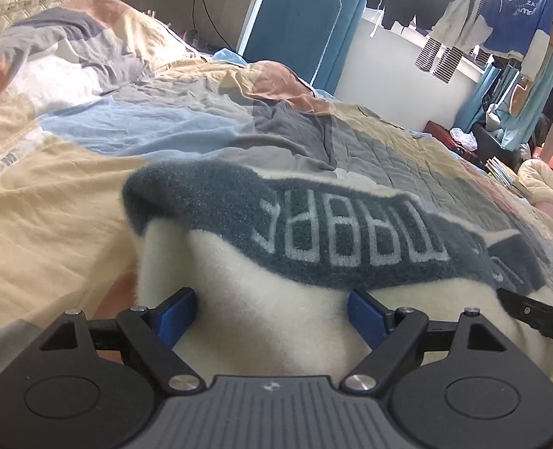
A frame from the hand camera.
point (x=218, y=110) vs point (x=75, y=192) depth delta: 222 mm
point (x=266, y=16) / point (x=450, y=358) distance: 1465 mm
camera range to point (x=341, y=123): 572 mm
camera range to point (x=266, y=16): 1137 mm
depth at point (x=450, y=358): 62 mm
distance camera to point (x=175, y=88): 488 mm
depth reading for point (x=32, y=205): 188 mm
